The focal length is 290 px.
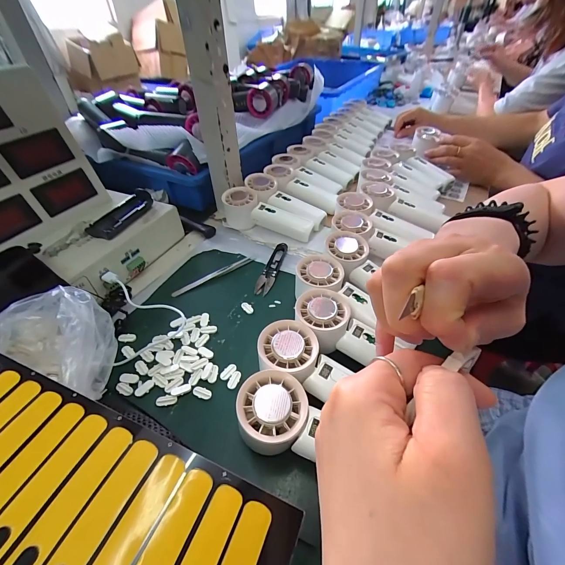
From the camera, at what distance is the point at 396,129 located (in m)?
0.83

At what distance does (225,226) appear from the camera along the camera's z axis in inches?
19.62

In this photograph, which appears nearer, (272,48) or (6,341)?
(6,341)

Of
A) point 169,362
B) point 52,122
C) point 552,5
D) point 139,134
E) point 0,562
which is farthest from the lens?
point 552,5

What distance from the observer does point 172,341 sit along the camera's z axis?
1.110ft

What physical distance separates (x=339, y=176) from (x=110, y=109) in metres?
0.50

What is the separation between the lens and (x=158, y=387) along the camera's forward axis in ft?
0.99

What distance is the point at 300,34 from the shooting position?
1.34 m

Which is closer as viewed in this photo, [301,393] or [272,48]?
[301,393]

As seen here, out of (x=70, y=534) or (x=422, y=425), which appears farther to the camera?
(x=70, y=534)

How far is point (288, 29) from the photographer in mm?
1265

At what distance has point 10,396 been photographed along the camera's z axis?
0.20 m

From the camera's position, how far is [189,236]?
493mm

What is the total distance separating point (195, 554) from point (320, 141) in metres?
0.71

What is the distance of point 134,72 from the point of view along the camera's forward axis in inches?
88.35

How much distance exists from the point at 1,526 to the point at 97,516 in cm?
4.7

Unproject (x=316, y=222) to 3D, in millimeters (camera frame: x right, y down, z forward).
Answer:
(56, -98, 479)

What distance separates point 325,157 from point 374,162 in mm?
108

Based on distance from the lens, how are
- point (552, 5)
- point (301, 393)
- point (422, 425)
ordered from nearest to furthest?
point (422, 425) < point (301, 393) < point (552, 5)

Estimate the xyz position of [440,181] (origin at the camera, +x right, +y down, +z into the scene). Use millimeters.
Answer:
(302, -194, 558)

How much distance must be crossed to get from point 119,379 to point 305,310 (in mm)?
210

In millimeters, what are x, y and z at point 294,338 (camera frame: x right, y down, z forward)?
(12, 55, 281)
